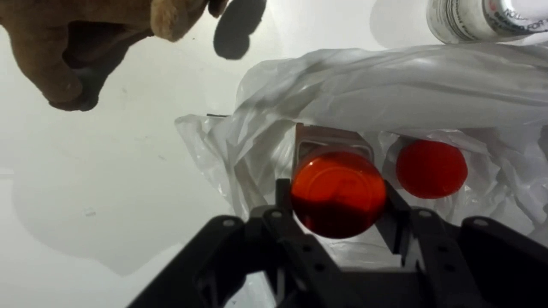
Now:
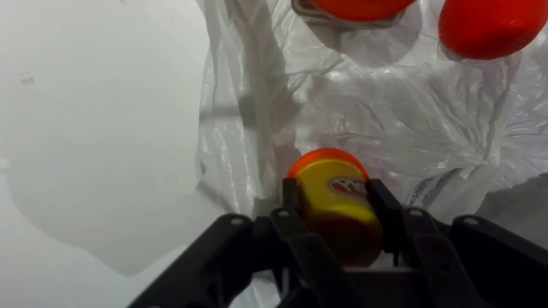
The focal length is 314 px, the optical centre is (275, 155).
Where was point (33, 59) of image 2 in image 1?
[95, 198]
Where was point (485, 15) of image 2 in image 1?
[420, 179]
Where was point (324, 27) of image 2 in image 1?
hidden
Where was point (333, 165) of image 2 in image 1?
hidden
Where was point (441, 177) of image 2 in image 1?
hidden
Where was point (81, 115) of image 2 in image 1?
[131, 235]
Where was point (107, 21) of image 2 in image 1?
[151, 171]
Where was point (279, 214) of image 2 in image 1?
on the gripper
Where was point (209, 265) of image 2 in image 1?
on the gripper
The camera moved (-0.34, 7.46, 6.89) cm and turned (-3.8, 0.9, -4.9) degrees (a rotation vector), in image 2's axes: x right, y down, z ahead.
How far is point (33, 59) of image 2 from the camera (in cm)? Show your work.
Same point in image 1: (95, 198)
Lens distortion: small
Without the rotation = (95, 198) rotated by (3.8, -0.9, 4.9) degrees = (87, 162)
Parallax in y = 162 - 59 = 103 px
Pixels from centre = 162 - 155 = 7 px
Depth = (focal length × move down - pixels from centre × move ahead) / parallax = (314 × 7.46 - 7 × 6.89) / 103 = (2342.44 - 48.23) / 103 = 2294.21 / 103 = 22.3 cm
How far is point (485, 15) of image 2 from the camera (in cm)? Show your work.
Same point in image 1: (420, 179)
Lens distortion: small
Without the rotation = (420, 179) rotated by (3.8, -0.9, 4.9) degrees = (412, 170)
Parallax in y = 170 - 15 = 155 px
Pixels from centre = 170 - 155 = 15 px
Depth = (focal length × move down - pixels from centre × move ahead) / parallax = (314 × 7.46 - 15 × 6.89) / 155 = (2342.44 - 103.35) / 155 = 2239.09 / 155 = 14.4 cm
